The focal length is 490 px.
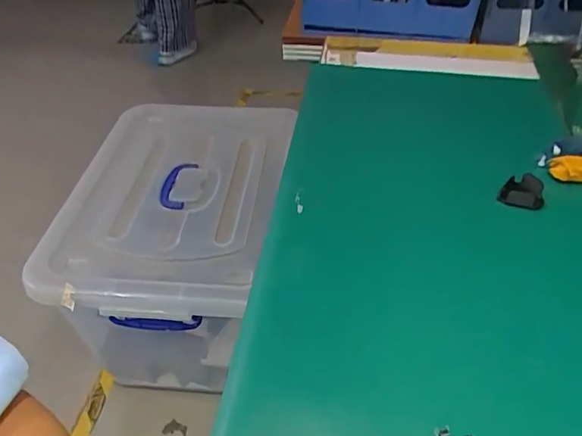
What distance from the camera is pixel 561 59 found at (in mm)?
716

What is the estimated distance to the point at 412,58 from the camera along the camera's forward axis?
70.8cm

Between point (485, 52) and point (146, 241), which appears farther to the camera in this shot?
point (146, 241)

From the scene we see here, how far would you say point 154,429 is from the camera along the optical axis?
108.2cm

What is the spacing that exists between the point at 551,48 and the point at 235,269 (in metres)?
0.615

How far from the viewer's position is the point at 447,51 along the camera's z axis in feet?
2.384

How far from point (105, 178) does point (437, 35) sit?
2.338ft

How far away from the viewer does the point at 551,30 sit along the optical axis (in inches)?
27.62

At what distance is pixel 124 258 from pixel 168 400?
400mm

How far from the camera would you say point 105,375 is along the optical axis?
3.703ft

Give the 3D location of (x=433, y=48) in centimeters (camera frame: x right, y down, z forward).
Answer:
(21.3, -25.4, 73.0)

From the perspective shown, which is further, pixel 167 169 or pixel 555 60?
pixel 167 169

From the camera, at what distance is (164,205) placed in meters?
1.011

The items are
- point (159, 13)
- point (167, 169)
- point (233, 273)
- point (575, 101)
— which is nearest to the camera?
point (575, 101)

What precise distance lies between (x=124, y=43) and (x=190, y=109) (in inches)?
60.39

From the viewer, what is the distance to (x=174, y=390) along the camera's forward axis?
1.114m

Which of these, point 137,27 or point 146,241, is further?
point 137,27

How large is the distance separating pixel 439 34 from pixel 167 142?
64.9 cm

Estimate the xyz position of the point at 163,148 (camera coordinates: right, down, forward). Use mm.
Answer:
(-298, -161, 1134)

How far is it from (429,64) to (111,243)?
641 mm

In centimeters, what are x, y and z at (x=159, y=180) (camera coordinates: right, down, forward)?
(-28.0, -7.9, 103.5)

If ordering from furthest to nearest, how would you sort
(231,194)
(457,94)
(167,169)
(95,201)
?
(231,194)
(167,169)
(95,201)
(457,94)

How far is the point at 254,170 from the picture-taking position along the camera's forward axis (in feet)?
4.027
